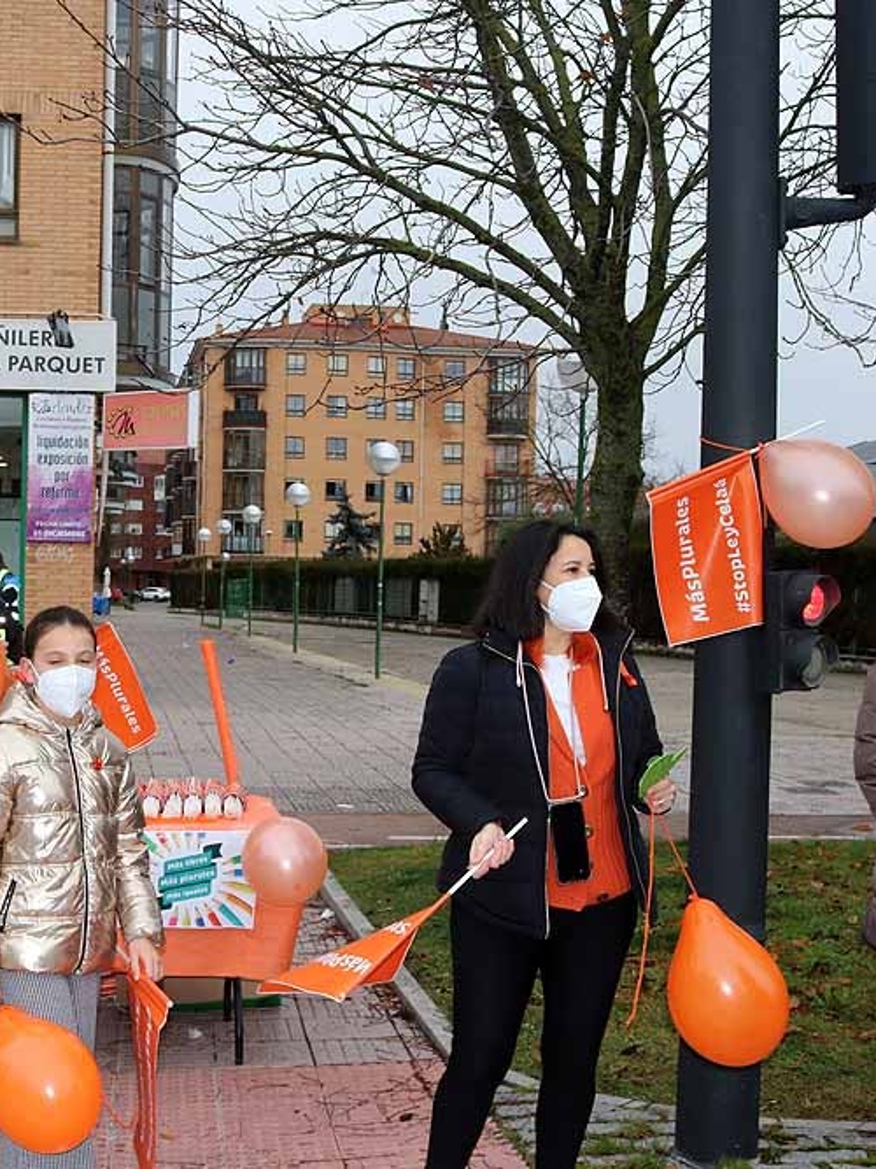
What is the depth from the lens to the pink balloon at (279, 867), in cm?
495.3
